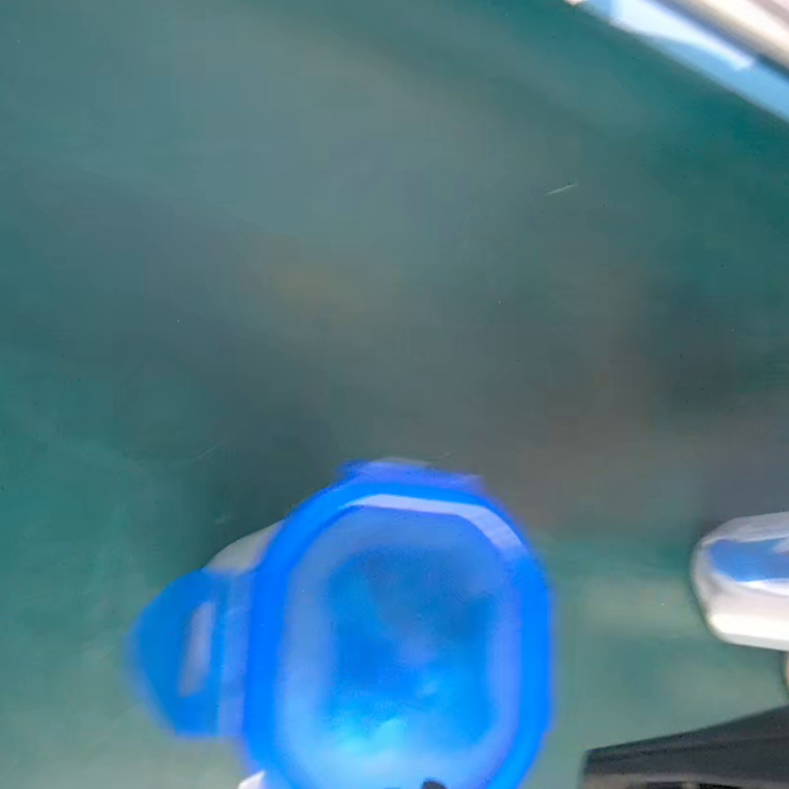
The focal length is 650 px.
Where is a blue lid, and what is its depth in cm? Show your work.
Location: (400, 628)
Edge pixels: (246, 653), (548, 653)
Apparent span = 548 - 246 = 302 px
Actual span ≈ 7.7 cm
Distance from the camera = focal length * actual span / apparent span = 650 * 7.7 / 302 = 16.6 cm
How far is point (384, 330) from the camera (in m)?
0.33
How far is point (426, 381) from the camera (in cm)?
33.1
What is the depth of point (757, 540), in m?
0.36
